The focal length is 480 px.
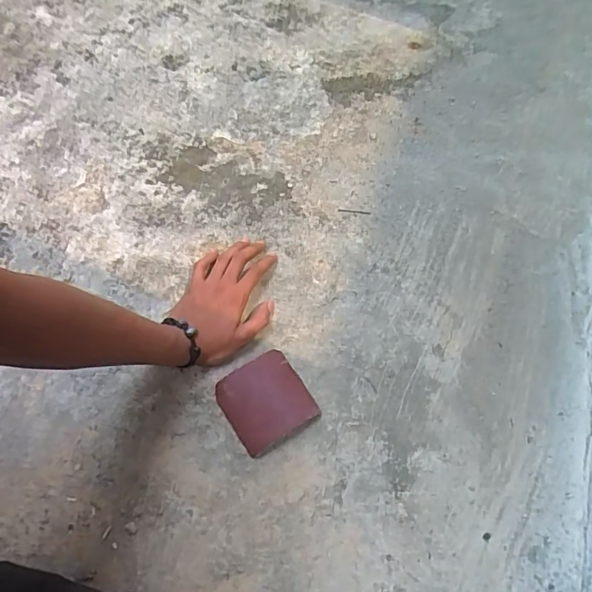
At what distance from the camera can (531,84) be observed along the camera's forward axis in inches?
32.51

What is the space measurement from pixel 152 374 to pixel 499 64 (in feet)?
2.558

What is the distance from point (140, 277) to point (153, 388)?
0.157 m

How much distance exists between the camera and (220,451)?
0.564 m

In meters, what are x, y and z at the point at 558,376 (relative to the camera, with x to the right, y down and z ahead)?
(0.335, 0.102, 0.593)

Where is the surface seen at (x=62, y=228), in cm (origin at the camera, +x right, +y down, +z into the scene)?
(-32.8, -9.5, 68.7)

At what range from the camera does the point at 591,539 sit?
0.498 meters

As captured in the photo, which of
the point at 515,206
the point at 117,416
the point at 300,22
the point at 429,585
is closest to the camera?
the point at 429,585

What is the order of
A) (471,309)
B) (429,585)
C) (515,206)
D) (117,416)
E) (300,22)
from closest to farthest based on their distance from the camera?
(429,585) → (117,416) → (471,309) → (515,206) → (300,22)

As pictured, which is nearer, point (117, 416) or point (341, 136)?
point (117, 416)

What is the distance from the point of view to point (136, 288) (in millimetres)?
650

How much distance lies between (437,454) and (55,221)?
60.3 centimetres

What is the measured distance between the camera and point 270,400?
559 mm

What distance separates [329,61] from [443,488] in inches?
27.94

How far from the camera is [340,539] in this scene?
52.3cm

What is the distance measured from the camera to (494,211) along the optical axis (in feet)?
2.312

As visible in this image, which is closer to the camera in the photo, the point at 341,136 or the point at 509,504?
the point at 509,504

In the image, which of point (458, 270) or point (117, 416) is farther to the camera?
point (458, 270)

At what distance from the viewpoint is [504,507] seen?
533 millimetres

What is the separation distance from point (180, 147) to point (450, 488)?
0.613m

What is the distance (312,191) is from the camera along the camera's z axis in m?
0.716

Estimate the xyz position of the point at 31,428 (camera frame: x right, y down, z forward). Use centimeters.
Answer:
(-30.9, 15.5, 57.6)

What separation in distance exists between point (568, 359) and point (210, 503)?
0.479m
